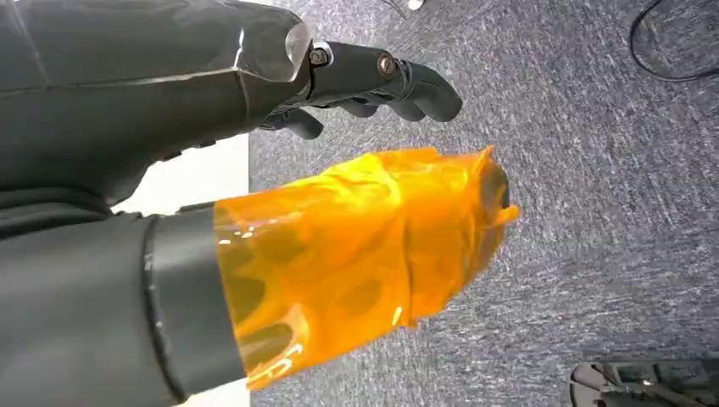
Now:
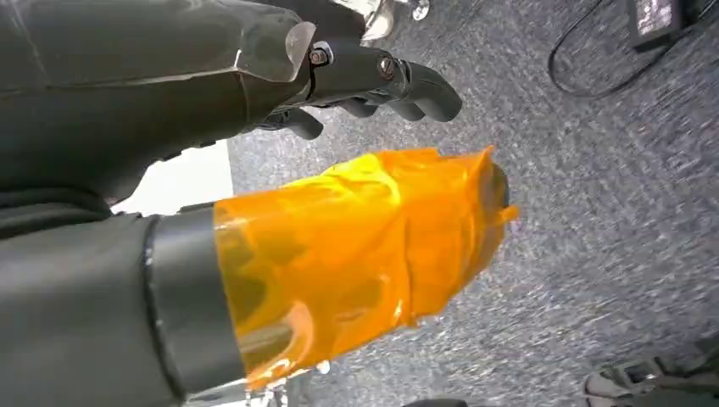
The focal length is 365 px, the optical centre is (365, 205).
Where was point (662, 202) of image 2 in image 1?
[714, 212]
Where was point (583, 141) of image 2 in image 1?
[645, 127]
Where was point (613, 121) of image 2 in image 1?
[687, 112]
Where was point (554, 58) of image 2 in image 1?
[640, 24]
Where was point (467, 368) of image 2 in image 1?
[457, 329]
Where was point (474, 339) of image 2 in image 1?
[470, 304]
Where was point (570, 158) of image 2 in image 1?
[623, 143]
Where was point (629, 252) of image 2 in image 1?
[659, 256]
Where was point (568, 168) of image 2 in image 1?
[618, 154]
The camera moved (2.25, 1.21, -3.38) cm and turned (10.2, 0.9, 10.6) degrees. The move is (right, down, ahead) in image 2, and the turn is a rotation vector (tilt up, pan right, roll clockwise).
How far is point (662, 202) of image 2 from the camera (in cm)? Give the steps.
In image 1: (714, 212)
Lens distortion: small
Corrected for the turn = (714, 212) rotated by (-10.2, -0.9, -10.6) degrees = (706, 213)
Disparity in x = 706 − 662 = 44 px
Pixels from centre = 706 − 365 = 341 px
Depth = (focal length × move right − pixels from centre × move ahead) / disparity = (365 × 2.25 − 341 × (-3.38)) / 44 = (821.25 − (-1152.58)) / 44 = 1973.83 / 44 = 44.9 cm
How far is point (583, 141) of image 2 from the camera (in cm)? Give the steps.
In image 1: (645, 127)
Lens distortion: small
Corrected for the turn = (645, 127) rotated by (-10.2, -0.9, -10.6) degrees = (615, 146)
Disparity in x = 615 − 583 = 32 px
Pixels from centre = 615 − 365 = 250 px
Depth = (focal length × move right − pixels from centre × move ahead) / disparity = (365 × 2.25 − 250 × (-3.38)) / 32 = (821.25 − (-845)) / 32 = 1666.25 / 32 = 52.1 cm
